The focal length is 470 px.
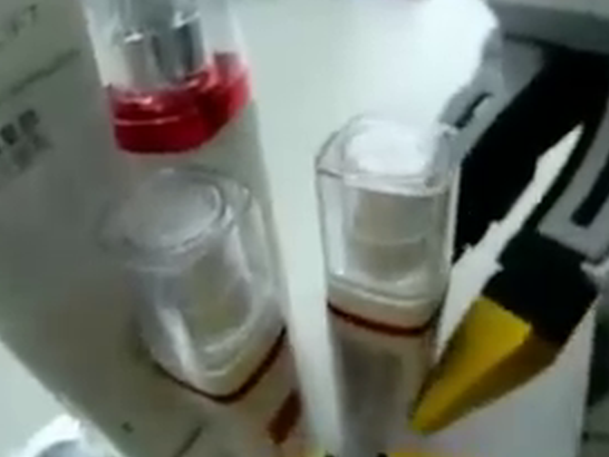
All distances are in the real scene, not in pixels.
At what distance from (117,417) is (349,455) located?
3.58 inches

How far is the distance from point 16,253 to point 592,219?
0.423 ft

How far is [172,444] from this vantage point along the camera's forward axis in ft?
0.411

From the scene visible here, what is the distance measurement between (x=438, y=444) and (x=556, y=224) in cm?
9.8

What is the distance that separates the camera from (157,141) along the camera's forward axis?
105mm

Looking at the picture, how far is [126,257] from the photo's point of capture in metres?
0.083

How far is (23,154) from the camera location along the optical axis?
74 millimetres

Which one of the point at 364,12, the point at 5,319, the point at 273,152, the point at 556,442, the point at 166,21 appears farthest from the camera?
the point at 364,12

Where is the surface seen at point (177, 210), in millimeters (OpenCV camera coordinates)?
(-24, -4, 89)

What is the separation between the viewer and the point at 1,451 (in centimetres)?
16.8

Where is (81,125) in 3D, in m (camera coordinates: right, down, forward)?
(-0.045, -0.021, 0.086)

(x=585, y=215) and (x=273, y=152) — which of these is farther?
(x=273, y=152)

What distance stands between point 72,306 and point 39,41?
0.053m

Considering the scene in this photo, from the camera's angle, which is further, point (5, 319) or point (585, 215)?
point (585, 215)

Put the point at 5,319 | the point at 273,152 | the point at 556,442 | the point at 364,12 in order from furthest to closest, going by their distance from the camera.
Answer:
the point at 364,12 > the point at 273,152 > the point at 556,442 > the point at 5,319

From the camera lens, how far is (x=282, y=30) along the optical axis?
22.31 inches

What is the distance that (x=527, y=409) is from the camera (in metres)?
0.166

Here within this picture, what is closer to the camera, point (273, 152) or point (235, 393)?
point (235, 393)

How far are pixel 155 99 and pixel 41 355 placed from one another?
0.207 ft

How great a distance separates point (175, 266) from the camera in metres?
0.080

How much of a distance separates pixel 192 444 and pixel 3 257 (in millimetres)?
85

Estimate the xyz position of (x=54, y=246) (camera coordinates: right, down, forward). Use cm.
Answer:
(-4.8, 0.3, 8.3)

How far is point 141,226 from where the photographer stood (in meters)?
0.087
